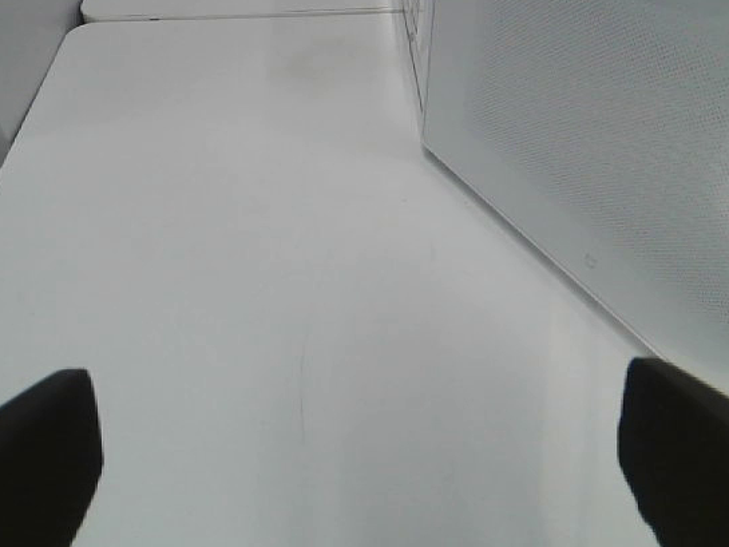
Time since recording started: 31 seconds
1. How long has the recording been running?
The recording has been running for 31 seconds.
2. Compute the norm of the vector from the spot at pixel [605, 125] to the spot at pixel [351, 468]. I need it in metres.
0.24 m.
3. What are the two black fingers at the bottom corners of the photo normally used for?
They are normally used to grasp and hold things.
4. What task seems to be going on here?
No clear task; nothing is being held
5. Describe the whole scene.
A mostly bare, smooth white surface fills much of the view, with a few faint marks on it. A light grey panel with a fine dotted texture stands along the right side. The dark tips of a gripper show at the bottom left and bottom right corners.
